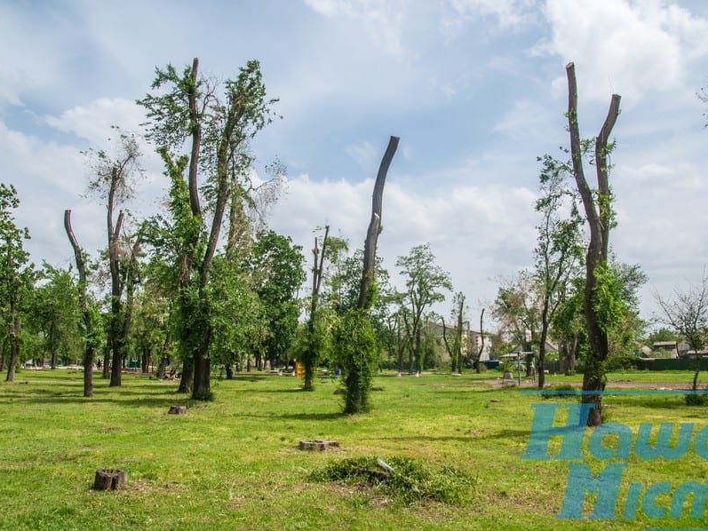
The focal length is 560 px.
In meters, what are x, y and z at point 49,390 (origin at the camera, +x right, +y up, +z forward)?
(-14.10, -5.78, 26.11)

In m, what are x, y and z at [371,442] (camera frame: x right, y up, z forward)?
(0.36, -3.60, 11.29)

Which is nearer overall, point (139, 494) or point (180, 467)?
point (139, 494)

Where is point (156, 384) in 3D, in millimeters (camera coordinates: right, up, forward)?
(-11573, -7021, 32954)

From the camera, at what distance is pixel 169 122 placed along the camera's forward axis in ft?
76.8

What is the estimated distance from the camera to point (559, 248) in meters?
30.0

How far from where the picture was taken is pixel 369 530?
5.79 metres

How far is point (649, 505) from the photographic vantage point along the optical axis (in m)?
6.57

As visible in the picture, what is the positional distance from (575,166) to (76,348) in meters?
46.8

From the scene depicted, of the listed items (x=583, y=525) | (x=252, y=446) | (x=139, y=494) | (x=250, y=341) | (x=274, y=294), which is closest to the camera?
(x=583, y=525)

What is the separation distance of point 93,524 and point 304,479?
9.27ft

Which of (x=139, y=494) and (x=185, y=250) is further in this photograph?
(x=185, y=250)

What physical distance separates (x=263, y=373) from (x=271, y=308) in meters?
13.4

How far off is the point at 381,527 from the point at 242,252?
22.8 metres

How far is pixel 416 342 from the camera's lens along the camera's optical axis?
69.8 metres

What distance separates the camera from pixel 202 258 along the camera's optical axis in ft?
74.6

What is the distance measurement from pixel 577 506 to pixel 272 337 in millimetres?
40612

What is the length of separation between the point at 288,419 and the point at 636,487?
33.0ft

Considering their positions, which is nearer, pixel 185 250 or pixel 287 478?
pixel 287 478

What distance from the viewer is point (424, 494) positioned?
693cm

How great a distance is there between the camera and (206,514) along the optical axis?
627 centimetres

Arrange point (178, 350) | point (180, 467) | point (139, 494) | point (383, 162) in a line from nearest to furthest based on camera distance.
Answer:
point (139, 494), point (180, 467), point (383, 162), point (178, 350)

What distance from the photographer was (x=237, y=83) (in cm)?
2324
